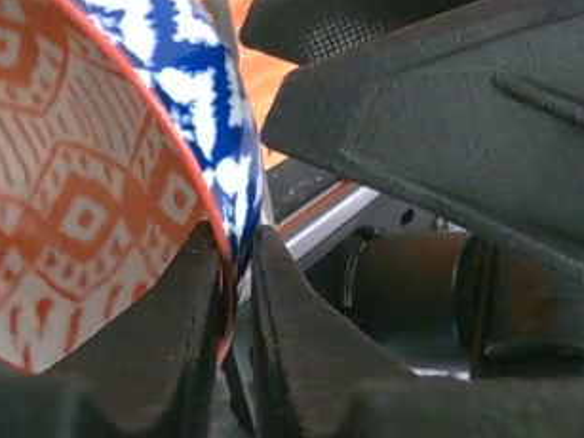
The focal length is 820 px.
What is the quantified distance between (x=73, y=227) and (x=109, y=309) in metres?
0.020

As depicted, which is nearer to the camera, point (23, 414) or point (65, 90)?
point (23, 414)

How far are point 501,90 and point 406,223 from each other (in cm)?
32.1

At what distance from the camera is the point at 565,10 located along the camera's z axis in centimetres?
11.8

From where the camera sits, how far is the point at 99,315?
0.594ft

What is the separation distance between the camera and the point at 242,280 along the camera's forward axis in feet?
0.467

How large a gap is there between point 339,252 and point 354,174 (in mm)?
255

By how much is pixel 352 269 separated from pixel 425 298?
0.039m

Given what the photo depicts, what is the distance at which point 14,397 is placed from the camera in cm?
3.5

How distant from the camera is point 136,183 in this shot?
165 millimetres

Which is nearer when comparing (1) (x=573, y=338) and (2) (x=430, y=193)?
(2) (x=430, y=193)

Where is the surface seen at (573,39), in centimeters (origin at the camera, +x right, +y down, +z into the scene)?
(4.1, -2.6, 12.1)

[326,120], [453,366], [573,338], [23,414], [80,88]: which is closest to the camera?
[23,414]

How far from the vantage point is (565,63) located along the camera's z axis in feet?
0.403

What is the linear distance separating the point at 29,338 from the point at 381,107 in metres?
0.107

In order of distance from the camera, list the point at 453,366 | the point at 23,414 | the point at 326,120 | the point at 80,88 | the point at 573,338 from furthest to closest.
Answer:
the point at 453,366 → the point at 573,338 → the point at 80,88 → the point at 326,120 → the point at 23,414

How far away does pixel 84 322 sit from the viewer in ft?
0.601

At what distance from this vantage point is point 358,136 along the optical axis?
4.94 inches

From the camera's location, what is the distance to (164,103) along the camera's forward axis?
12.0 cm

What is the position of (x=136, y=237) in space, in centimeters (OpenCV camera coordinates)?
(-3.3, 0.4, 17.1)

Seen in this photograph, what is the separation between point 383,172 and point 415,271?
0.235 meters

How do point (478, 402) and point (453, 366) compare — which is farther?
point (453, 366)

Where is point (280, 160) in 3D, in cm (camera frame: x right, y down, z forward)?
(-0.6, -2.6, 36.2)
